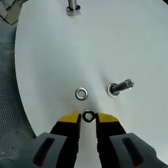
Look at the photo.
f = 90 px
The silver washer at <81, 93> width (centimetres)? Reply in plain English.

A grasp on the silver washer at <81, 93> requires a jaw opening of about 2.0cm.

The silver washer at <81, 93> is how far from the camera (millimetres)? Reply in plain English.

The silver washer at <81, 93> is at a depth of 132mm.

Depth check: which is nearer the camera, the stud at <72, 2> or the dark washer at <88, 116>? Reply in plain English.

Between the stud at <72, 2> and the dark washer at <88, 116>, the one that comes first in depth is the dark washer.

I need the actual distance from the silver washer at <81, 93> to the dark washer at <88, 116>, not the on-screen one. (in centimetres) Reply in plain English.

Between the silver washer at <81, 93> and the dark washer at <88, 116>, the distance is 3.7cm.

